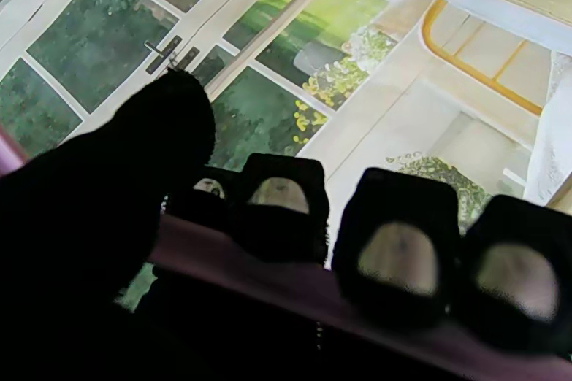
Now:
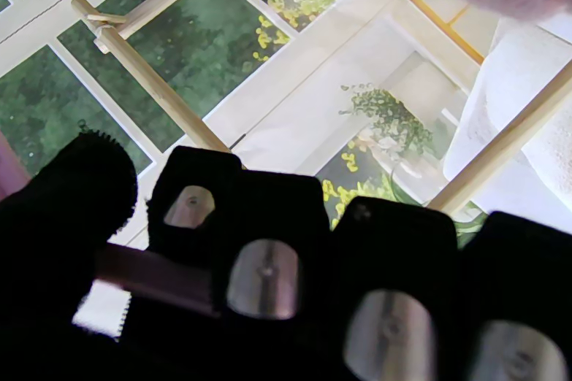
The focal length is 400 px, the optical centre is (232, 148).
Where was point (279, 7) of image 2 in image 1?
[314, 89]
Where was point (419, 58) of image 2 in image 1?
[467, 118]
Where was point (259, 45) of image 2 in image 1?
[298, 128]
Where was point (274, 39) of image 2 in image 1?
[312, 120]
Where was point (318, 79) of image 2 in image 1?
[362, 153]
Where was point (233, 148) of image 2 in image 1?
hidden
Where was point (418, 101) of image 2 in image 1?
[473, 164]
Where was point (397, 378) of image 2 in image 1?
moved
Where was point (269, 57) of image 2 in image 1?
[309, 138]
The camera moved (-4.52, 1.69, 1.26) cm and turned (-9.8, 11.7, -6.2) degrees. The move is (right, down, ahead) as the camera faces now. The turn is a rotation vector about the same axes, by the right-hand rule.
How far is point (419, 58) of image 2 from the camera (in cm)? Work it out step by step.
In image 1: (467, 118)
Lens distortion: small
With the camera's turn undone = (467, 118) rotated by (9.8, -11.7, 6.2) degrees = (377, 73)
Disparity in x = 377 - 419 = -42 px
Pixels from centre = 377 - 232 = 145 px
Depth = (focal length · move right - pixels from centre · move ahead) / disparity = (400 · (-4.52) - 145 · 1.26) / (-42) = (-1808 - 182.7) / (-42) = -1990.7 / (-42) = 47.4 cm
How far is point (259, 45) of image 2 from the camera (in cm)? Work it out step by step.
In image 1: (298, 128)
Lens distortion: small
With the camera's turn undone = (298, 128) rotated by (9.8, -11.7, 6.2) degrees = (222, 62)
Disparity in x = 222 - 259 = -37 px
Pixels from centre = 222 - 232 = -10 px
Depth = (focal length · move right - pixels from centre · move ahead) / disparity = (400 · (-4.52) - (-10) · 1.26) / (-37) = (-1808 - (-12.6)) / (-37) = -1795.4 / (-37) = 48.5 cm
